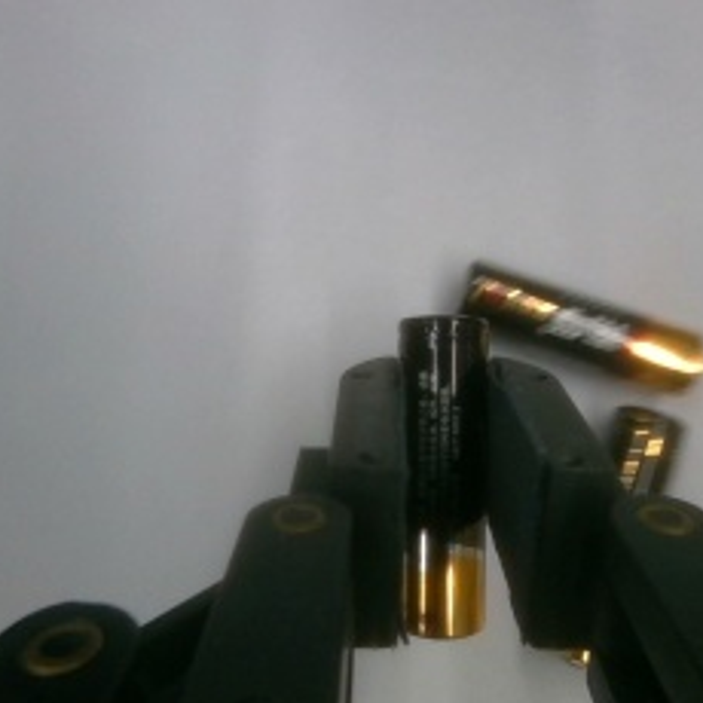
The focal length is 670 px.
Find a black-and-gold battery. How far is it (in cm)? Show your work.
Pixel: (441, 460)
Opposite edges: (444, 316), (444, 637)
Apparent size = 637 − 316 = 321 px
Real size ≈ 4.4 cm
Distance from the camera = focal length × real size / apparent size = 670 × 4.4 / 321 = 9.2 cm
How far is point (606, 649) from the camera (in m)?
0.070
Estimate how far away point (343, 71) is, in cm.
14.7
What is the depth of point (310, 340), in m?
0.136
